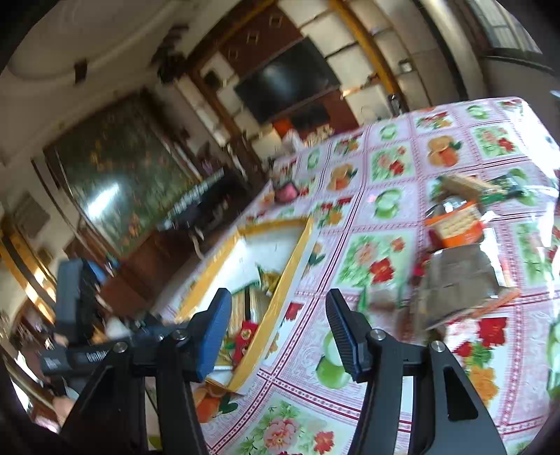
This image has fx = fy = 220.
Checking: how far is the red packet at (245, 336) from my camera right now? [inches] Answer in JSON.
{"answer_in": 10.0}

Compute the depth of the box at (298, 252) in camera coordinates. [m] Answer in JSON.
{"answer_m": 0.313}

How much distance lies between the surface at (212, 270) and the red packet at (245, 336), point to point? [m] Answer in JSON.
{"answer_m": 0.189}

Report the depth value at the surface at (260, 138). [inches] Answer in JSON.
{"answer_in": 111.9}

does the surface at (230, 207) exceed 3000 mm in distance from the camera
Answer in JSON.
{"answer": false}

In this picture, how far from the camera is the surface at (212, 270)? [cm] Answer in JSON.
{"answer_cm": 41.0}

